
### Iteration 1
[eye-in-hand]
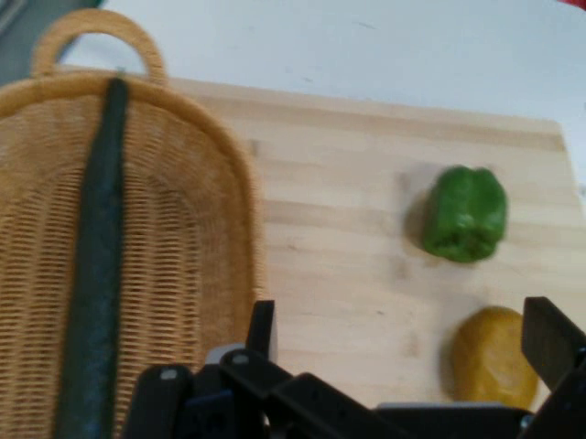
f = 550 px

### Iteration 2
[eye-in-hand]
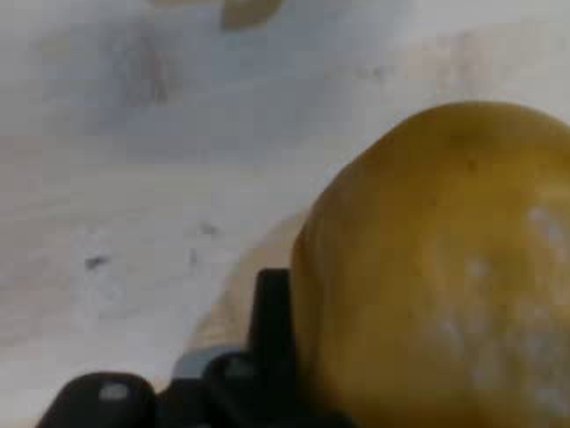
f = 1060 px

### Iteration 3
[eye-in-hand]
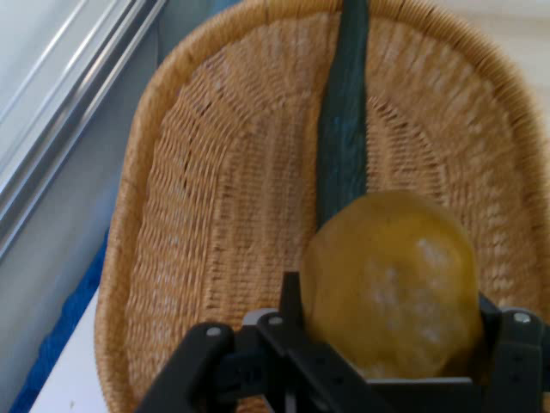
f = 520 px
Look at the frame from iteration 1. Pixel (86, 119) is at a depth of 47.9 cm.
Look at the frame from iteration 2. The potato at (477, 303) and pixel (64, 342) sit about 13.7 cm from each other.
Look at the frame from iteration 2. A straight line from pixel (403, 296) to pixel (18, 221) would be 13.9 cm long.
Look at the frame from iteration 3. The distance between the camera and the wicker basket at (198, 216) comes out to 37.3 cm.
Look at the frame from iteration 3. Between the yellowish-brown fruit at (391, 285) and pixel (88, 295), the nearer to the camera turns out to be the yellowish-brown fruit at (391, 285).
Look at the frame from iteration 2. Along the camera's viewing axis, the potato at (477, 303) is 14.0 cm out.
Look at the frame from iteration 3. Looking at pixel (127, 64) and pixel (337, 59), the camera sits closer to pixel (337, 59).
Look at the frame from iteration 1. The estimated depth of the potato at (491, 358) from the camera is 42.8 cm.
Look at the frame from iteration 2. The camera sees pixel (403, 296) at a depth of 14.2 cm.
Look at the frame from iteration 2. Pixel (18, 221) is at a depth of 25.5 cm.
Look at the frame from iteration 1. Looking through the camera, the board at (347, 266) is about 50.7 cm away.
